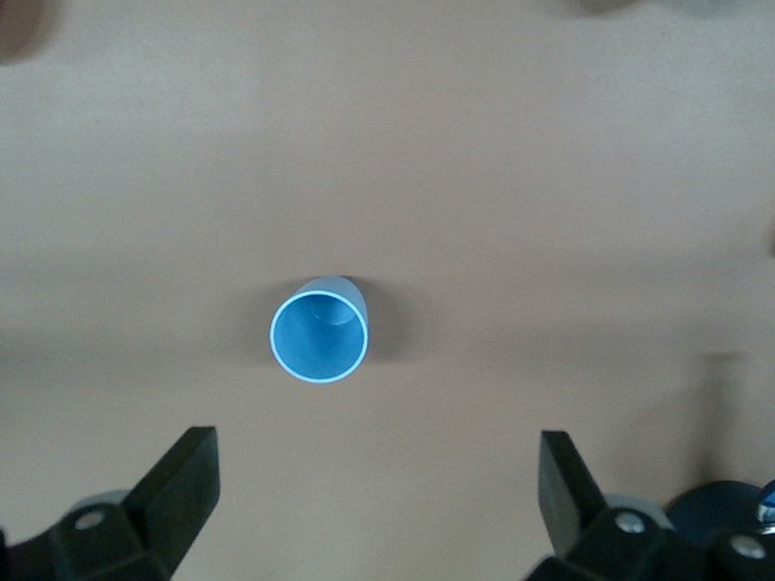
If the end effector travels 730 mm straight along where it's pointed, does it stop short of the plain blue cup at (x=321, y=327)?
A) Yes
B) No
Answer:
B
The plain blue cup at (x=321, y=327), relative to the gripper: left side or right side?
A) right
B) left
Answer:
B
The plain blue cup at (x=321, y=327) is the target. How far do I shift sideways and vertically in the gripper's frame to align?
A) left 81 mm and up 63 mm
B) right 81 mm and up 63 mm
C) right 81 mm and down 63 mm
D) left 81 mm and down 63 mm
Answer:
D
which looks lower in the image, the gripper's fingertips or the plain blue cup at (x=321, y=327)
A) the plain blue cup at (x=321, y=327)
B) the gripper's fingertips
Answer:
B
